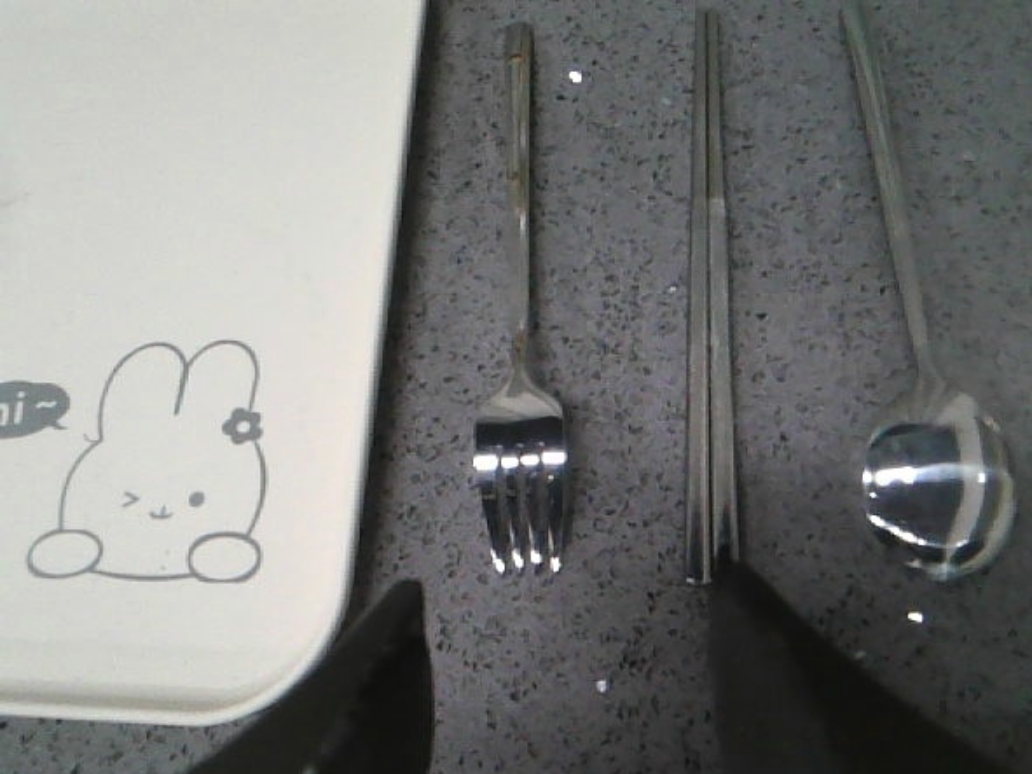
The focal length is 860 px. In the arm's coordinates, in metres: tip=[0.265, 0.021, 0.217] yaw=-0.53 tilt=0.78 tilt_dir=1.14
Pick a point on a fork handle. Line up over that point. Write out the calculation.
Fork handle: at (517, 35)
Spot straight below the gripper: (620, 699)
Error right in the picture ≈ -0.024 m
Error up in the picture ≈ 0.212 m
Picture right, in the arm's axes = (cos(yaw), sin(yaw)) = (cos(-0.53), sin(-0.53)) = (0.863, -0.506)
Picture up, in the arm's axes = (-sin(yaw), cos(yaw)) = (0.506, 0.863)
Move = error right * picture right + error up * picture up = -0.024 * (0.863, -0.506) + 0.212 * (0.506, 0.863) = (0.087, 0.195) m
Goal = tip + move = (0.265, 0.021) + (0.087, 0.195) = (0.352, 0.216) m
Distance to move = sqrt(0.087^2 + 0.195^2) = 0.214 m
Lined up to begin with (within 0.02 m)? 0.214 >= 0.02, so no
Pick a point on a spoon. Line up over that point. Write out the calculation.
Spoon: at (936, 479)
Spot straight below the gripper: (620, 699)
Error right in the picture ≈ 0.083 m
Error up in the picture ≈ 0.051 m
Picture right, in the arm's axes = (cos(yaw), sin(yaw)) = (cos(-0.53), sin(-0.53)) = (0.863, -0.506)
Picture up, in the arm's axes = (-sin(yaw), cos(yaw)) = (0.506, 0.863)
Move = error right * picture right + error up * picture up = 0.083 * (0.863, -0.506) + 0.051 * (0.506, 0.863) = (0.097, 0.002) m
Goal = tip + move = (0.265, 0.021) + (0.097, 0.002) = (0.362, 0.023) m
Distance to move = sqrt(0.097^2 + 0.002^2) = 0.097 m
Lined up to begin with (within 0.02 m)? 0.097 >= 0.02, so no
